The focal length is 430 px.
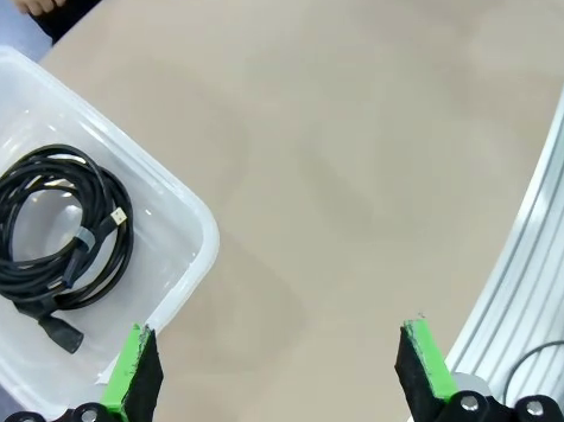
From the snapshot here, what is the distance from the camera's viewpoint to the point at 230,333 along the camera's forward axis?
393mm

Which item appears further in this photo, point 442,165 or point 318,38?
point 318,38

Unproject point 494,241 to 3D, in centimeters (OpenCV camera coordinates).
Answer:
(23.5, 3.2, 43.7)

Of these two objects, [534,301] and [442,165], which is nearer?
[442,165]

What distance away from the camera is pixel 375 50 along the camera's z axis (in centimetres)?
50.2

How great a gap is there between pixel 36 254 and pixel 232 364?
23.0cm

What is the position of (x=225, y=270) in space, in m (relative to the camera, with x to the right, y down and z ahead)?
(-0.055, 0.058, 0.411)

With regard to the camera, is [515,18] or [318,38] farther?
[515,18]

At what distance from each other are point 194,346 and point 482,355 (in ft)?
1.336

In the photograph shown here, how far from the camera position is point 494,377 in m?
0.534

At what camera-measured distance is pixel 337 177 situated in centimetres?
44.7

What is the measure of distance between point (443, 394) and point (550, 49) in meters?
0.639

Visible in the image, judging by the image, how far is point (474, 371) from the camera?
1.757 feet

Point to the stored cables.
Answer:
(80, 274)

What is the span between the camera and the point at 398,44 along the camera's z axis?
0.508 m

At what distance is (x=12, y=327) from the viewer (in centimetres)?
34.6

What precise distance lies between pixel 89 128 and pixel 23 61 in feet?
0.372

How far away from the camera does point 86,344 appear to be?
1.222 ft
